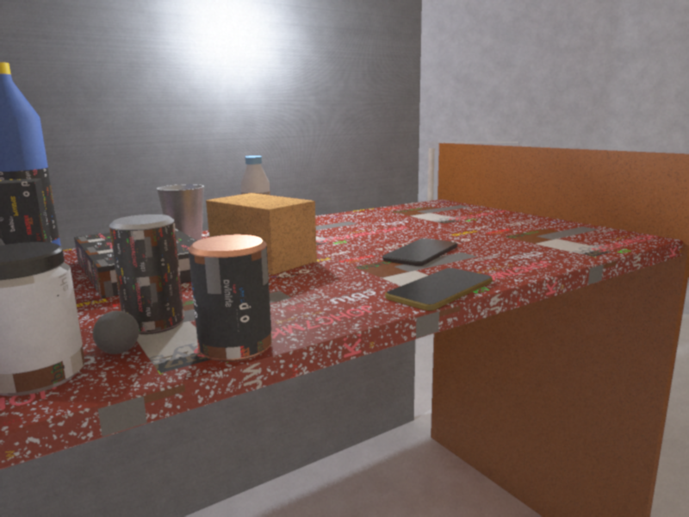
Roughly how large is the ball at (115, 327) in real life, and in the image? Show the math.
Actual span ≈ 4.1 cm
Opposite edges: (115, 311), (115, 353)
Span in the image = 353 − 311 = 42 px
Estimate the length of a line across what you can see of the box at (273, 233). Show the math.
Actual span ≈ 17.6 cm
Opposite edges: (209, 235), (315, 232)
Span in the image = √((315 − 209)² + (235 − 232)²) = 106 px
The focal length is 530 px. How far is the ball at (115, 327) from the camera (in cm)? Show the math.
Distance from the camera = focal length × actual span ÷ span in the image = 530 × 4.1 ÷ 42 = 51.7 cm
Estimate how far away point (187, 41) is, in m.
1.105
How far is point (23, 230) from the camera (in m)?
0.626
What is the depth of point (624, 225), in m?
1.025
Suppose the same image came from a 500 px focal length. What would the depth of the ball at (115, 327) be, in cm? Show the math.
Distance from the camera = focal length × actual span ÷ span in the image = 500 × 4.1 ÷ 42 = 48.8 cm
